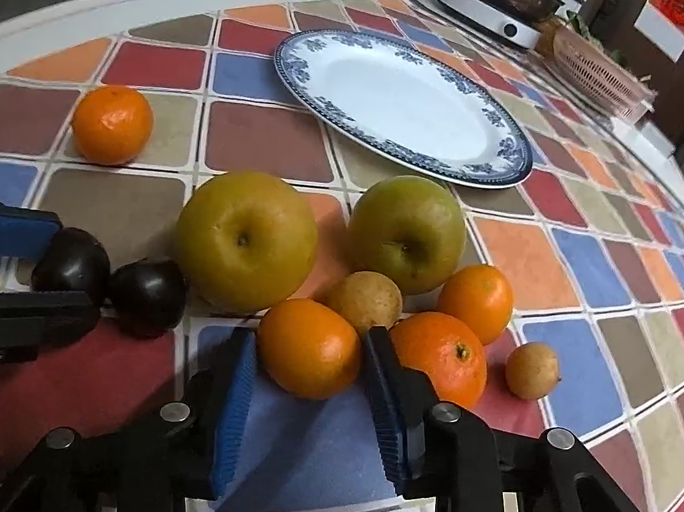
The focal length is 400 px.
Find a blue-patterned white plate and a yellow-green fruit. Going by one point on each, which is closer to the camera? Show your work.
Blue-patterned white plate: at (390, 96), depth ≈ 29.1 cm
Yellow-green fruit: at (247, 229), depth ≈ 11.8 cm
Comparison: 11.8 < 29.1
Closer to the camera: yellow-green fruit
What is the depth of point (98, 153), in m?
0.15
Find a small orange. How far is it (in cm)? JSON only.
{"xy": [112, 122], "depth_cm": 15.2}
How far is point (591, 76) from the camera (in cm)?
53.3
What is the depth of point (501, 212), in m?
0.24
